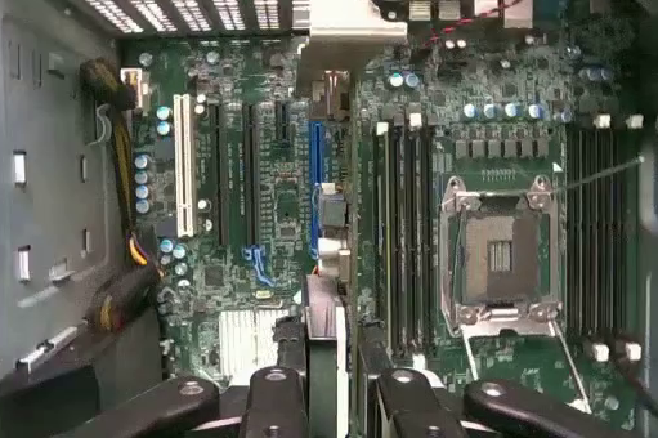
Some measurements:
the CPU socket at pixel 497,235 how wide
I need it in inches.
3.0 in
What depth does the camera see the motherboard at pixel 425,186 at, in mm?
316 mm
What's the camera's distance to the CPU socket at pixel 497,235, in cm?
32.0 cm
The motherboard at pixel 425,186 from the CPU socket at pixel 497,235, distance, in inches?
2.2 in
